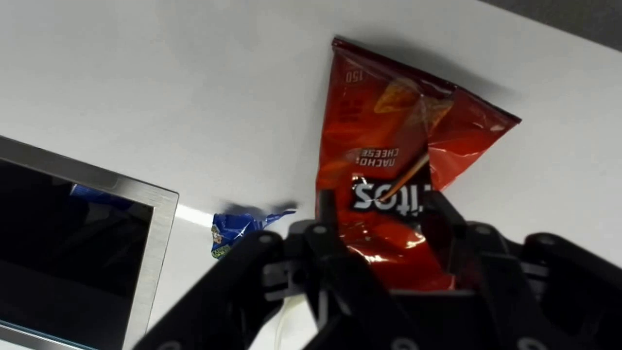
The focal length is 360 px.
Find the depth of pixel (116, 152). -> 27.7cm.
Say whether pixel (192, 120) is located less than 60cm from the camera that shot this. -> Yep.
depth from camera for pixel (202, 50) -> 25.7cm.
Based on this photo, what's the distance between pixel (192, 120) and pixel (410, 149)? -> 16.6cm.
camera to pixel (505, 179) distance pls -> 26.7cm.
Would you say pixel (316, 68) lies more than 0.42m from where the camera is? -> Nope.
